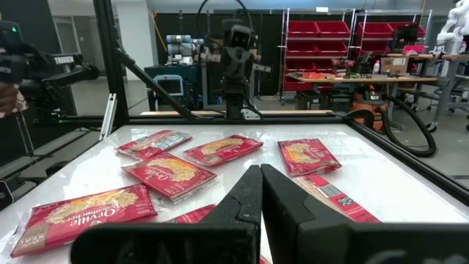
[request] From this vantage point, how far off is the red popcorn bag located at (x=217, y=152)? Reply in plain English.
[reply] Roughly 51.6 centimetres from the viewpoint.
[request] Tell me the sideways offset of the red popcorn bag located at (x=217, y=152) relative to the end effector. Reply in plain English.
[reply] My estimate is 5.1 centimetres to the left.
